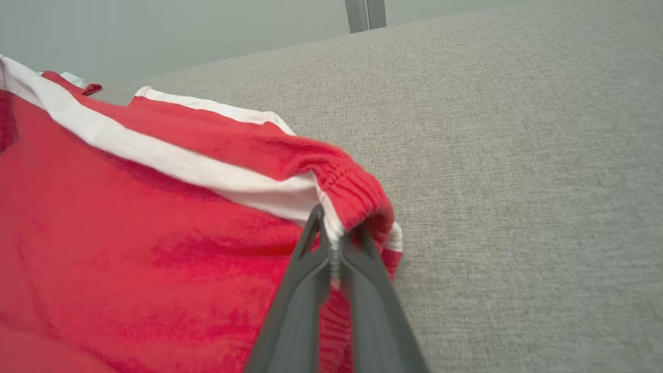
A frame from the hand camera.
Along the optical axis, what's the offset from the spot at column 655, row 192 to the spot at column 101, row 145 (millimeters)? Return JSON. Answer: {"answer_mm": 40}
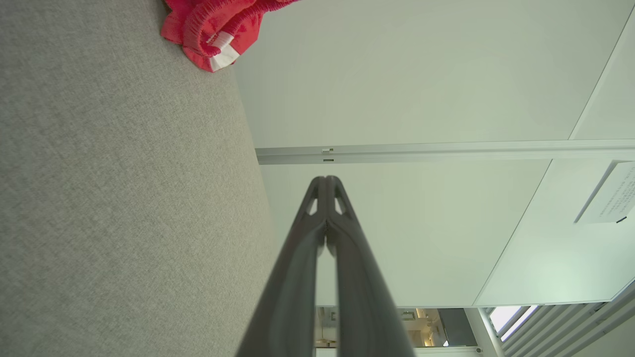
Along the optical axis, what's the offset from the spot at column 170, row 273 to the spot at column 550, row 157 (millimeters)? Return JSON. Answer: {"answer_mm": 579}
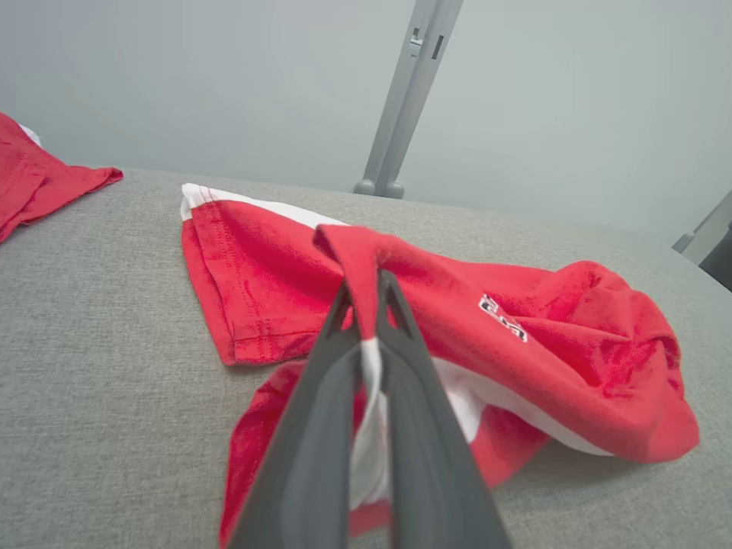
Along the optical axis, what's the offset from the spot at column 75, row 34 to the spot at column 65, row 133 (millimeters)? Return JSON. Answer: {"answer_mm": 75}
